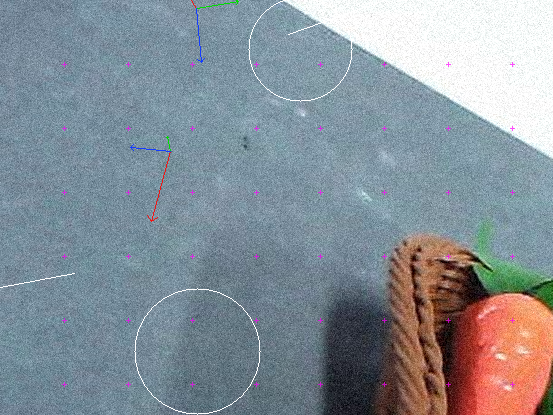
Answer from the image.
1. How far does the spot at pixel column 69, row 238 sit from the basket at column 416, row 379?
154 mm
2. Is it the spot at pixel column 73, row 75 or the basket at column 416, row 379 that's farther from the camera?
the spot at pixel column 73, row 75
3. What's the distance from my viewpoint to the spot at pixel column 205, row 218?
393 mm
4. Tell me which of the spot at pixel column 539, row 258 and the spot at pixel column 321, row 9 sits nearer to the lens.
the spot at pixel column 539, row 258
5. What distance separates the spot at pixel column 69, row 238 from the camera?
333 mm
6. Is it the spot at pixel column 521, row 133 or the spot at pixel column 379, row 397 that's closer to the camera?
the spot at pixel column 379, row 397
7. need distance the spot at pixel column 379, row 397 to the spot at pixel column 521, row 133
511 mm
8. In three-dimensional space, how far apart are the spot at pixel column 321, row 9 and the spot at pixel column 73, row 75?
336 mm
